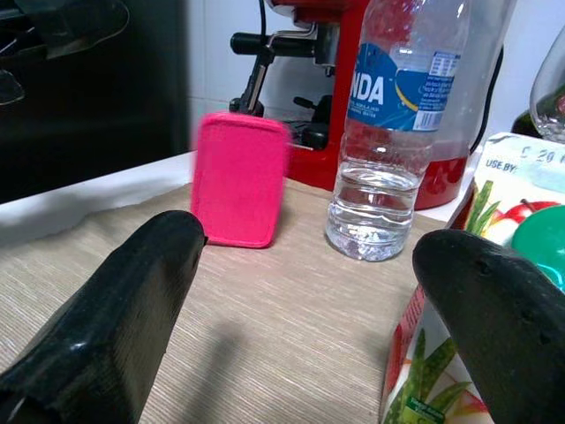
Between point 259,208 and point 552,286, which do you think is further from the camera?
point 259,208

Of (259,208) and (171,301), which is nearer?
(171,301)

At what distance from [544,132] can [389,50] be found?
0.741ft

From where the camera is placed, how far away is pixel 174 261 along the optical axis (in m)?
0.084

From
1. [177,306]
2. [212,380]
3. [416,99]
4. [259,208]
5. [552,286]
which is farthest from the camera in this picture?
[259,208]

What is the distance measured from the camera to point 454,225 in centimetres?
13.1

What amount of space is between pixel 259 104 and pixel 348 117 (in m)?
0.236

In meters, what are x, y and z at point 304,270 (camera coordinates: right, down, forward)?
(0.017, 0.041, 0.242)

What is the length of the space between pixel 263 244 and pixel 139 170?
224 mm

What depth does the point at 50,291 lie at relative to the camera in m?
0.205

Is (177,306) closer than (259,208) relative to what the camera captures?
Yes

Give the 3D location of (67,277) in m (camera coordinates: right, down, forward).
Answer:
(-0.128, 0.041, 0.217)

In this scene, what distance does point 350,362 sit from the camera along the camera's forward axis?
0.171m

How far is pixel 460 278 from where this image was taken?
83 millimetres

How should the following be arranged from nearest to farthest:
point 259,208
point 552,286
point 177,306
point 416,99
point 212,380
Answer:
point 552,286, point 177,306, point 212,380, point 416,99, point 259,208

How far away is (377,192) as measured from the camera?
24.6 centimetres

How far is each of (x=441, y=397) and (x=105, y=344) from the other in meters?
0.113

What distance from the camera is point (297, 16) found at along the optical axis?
1.190ft

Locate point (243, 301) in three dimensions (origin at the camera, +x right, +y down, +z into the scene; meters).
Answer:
(-0.021, 0.053, 0.209)

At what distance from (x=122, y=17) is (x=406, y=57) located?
0.164 metres

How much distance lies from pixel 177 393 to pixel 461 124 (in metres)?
0.349

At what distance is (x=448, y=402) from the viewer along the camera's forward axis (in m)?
0.119

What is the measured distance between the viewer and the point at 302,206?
0.341 meters
